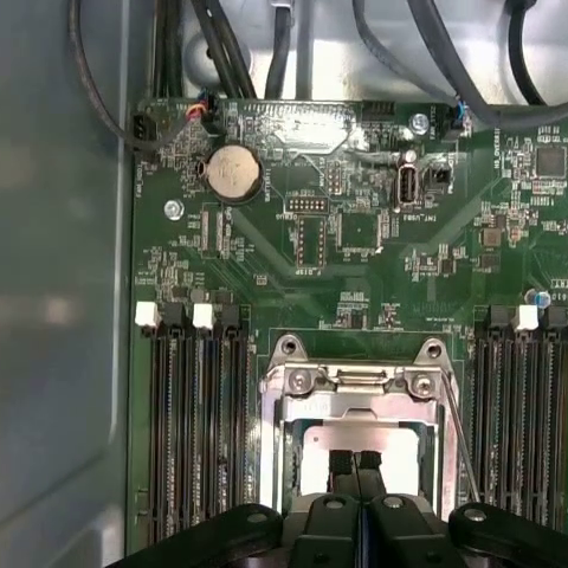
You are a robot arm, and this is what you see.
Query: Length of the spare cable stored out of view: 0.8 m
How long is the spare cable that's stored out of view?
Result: The spare cable is 0.8 m long.
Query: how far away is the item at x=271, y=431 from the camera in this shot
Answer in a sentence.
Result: That's 18.0 cm.
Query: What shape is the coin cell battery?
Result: The coin cell battery is round, like a flat disc.
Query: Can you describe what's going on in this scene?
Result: A black gripper reaches in from the bottom of the view toward a metal-framed processor socket on a circuit board. Long memory slots stand on both sides of the socket, and dark cables run across the top. A plain grey metal surface fills the left side.
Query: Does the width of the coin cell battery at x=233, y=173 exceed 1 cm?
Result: Yes
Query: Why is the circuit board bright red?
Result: The circuit board isn't red; it is green.
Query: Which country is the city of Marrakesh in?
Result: Morocco
